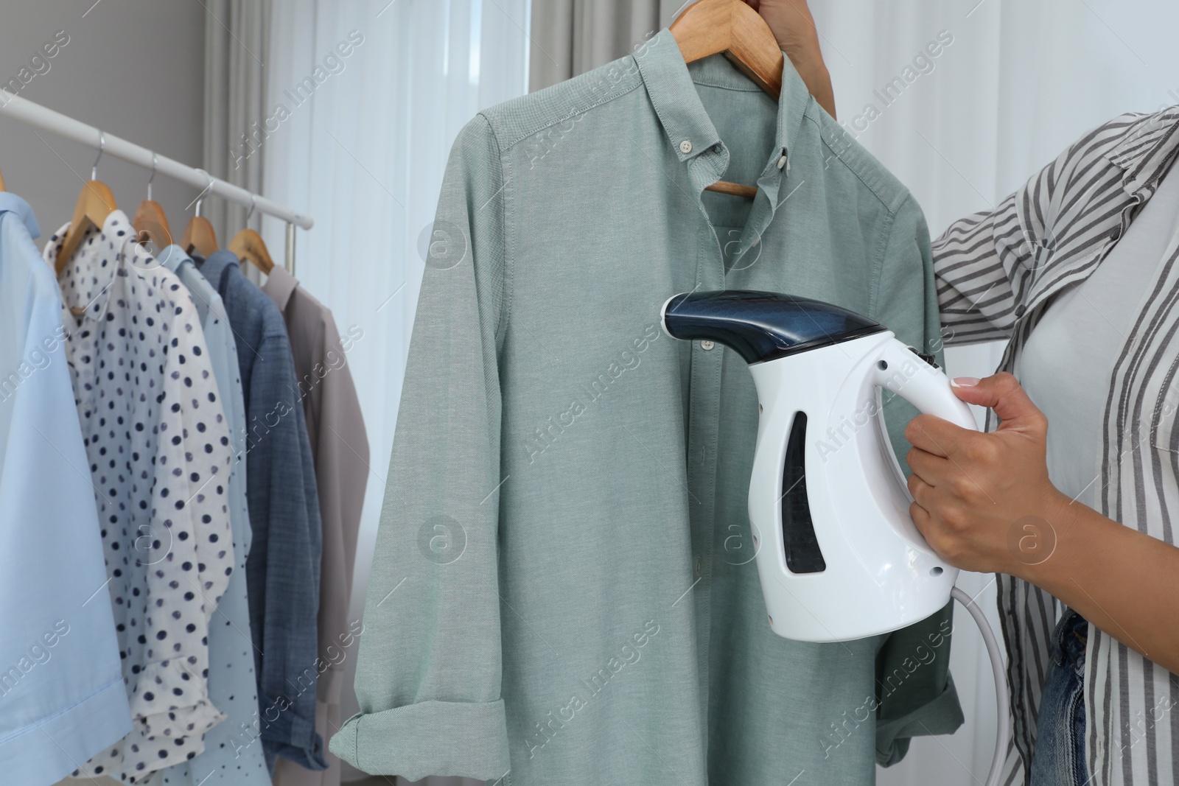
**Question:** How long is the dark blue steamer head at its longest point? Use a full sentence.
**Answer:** The actual length of the dark blue steamer head is close to 0.151 m.

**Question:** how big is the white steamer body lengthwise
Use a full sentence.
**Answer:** The true length of the white steamer body, not its pixel size, is 0.198 m.

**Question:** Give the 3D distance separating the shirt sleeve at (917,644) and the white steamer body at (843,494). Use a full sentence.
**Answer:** distance from the shirt sleeve at (917,644) to the white steamer body at (843,494) is roughly 0.259 m

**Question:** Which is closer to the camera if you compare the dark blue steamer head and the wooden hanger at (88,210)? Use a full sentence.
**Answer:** Of the dark blue steamer head and the wooden hanger at (88,210), the lower depth value goes to the dark blue steamer head.

